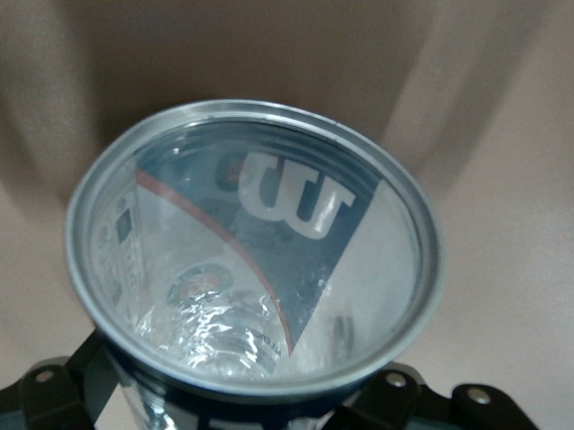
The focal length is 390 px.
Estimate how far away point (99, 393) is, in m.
0.12
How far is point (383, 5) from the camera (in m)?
0.09
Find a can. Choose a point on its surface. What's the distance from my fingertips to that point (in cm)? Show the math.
Where the fingertips would meet: at (230, 340), depth ≈ 16.4 cm
Can: at (255, 249), depth ≈ 15.2 cm
Ahead = object depth - fingertip depth = 15.2 - 16.4 = -1.2 cm
Right of the fingertips ≈ 1.0 cm
Down from the fingertips ≈ -4.0 cm
Total distance = √(ahead² + right² + down²) = √((-1.2)² + 1.0² + (-4.0)²) = 4.3 cm
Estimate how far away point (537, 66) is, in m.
0.10
